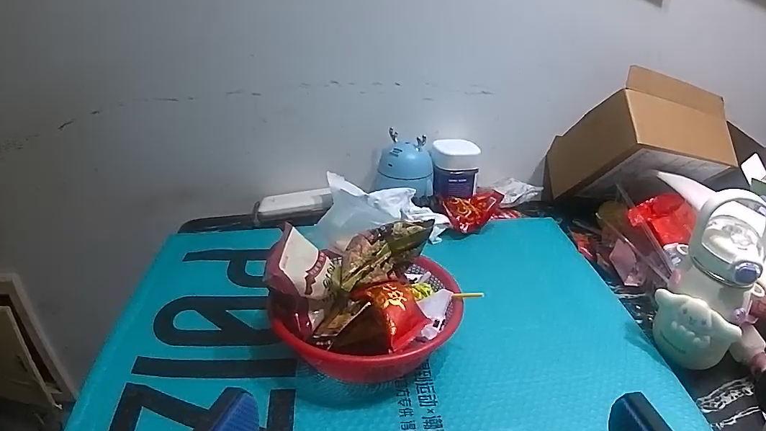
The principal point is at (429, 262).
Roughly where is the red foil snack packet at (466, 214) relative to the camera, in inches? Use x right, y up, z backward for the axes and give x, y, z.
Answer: (2.0, 2.9, -24.2)
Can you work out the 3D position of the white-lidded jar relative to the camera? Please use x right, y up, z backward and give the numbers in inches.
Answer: (1.4, 6.4, -25.0)
